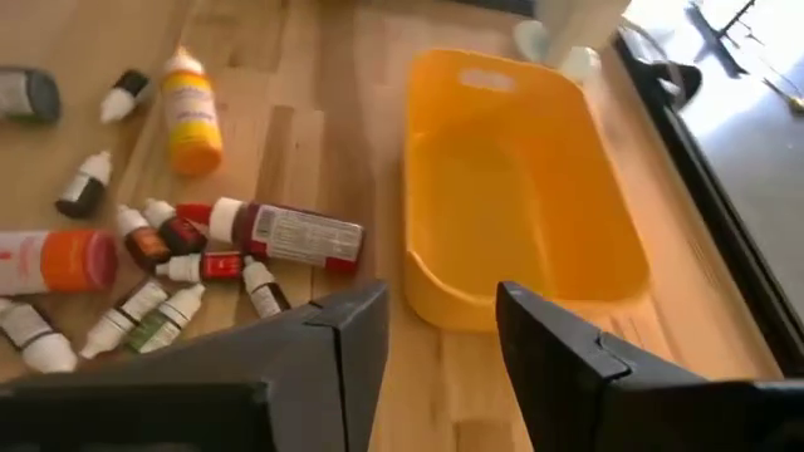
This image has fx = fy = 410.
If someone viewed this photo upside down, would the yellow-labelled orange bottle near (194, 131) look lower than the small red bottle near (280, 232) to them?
yes
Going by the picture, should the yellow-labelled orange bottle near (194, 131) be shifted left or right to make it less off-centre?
right
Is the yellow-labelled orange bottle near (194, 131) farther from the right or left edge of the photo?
right
